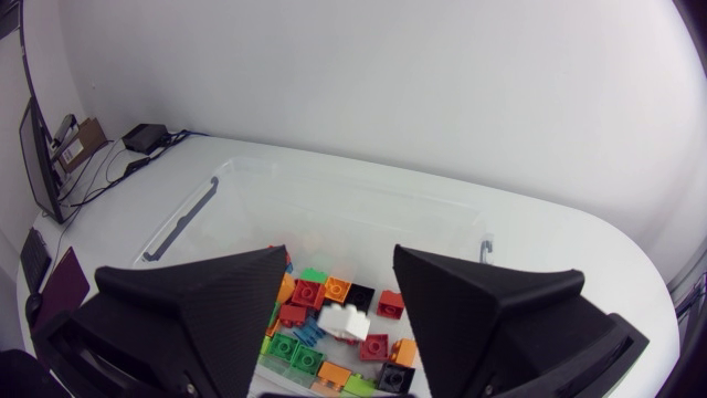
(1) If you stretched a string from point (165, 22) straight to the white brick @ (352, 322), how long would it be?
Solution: 83.5 cm
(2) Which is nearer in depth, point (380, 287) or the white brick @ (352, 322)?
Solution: the white brick @ (352, 322)
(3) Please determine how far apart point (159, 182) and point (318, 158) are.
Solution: 43.9 cm
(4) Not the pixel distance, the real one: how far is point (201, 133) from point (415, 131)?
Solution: 66.2 cm
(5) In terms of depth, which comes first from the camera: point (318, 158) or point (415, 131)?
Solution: point (415, 131)
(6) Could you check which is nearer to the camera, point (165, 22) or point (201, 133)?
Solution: point (165, 22)
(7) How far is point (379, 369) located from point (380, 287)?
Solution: 10.6 cm
